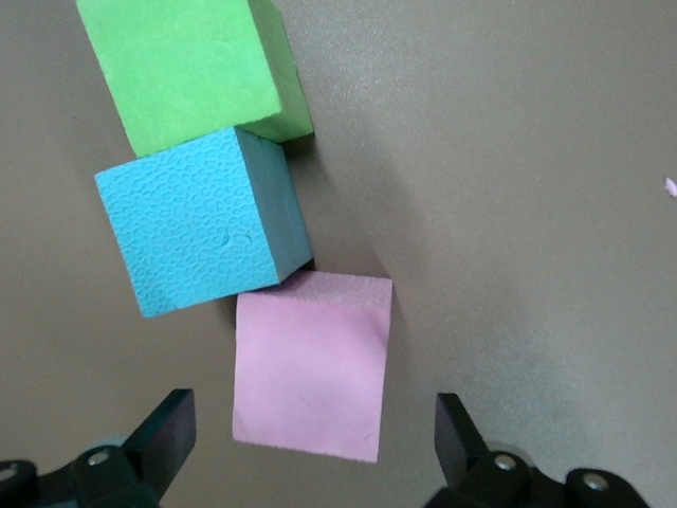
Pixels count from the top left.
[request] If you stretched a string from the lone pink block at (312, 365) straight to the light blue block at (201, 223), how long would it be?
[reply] 6.8 centimeters
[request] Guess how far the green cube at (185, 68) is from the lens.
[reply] 14.5 centimeters
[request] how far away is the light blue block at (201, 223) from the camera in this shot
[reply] 15.2 centimeters
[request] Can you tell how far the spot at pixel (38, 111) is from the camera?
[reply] 21.6 centimeters
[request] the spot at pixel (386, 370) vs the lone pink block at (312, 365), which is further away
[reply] The spot at pixel (386, 370)
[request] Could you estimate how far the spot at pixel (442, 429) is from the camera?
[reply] 14.0 centimeters
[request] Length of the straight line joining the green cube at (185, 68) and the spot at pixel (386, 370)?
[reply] 16.6 centimeters
